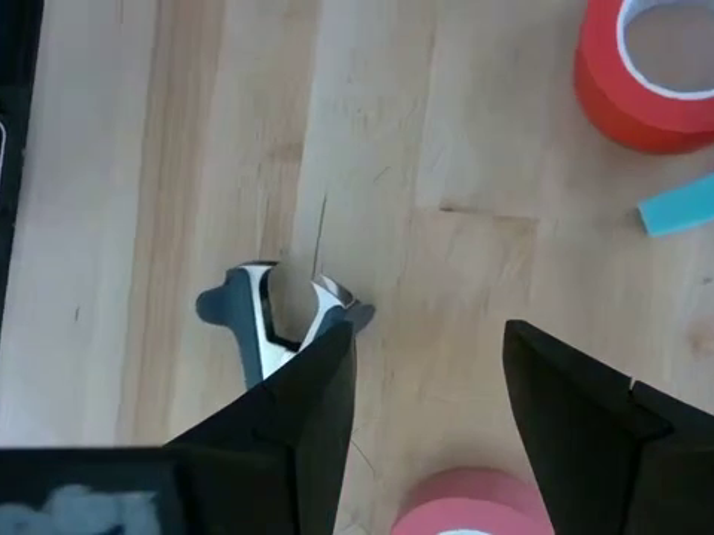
The range from the camera to the pink tape roll is 14.4 cm.
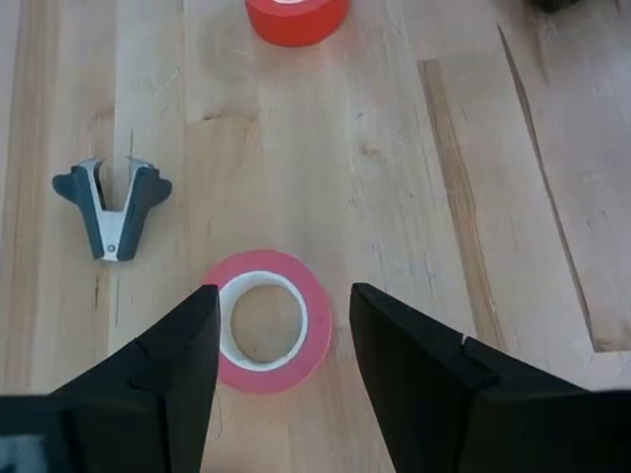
The range from the camera to the pink tape roll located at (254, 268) is 19.2 cm.
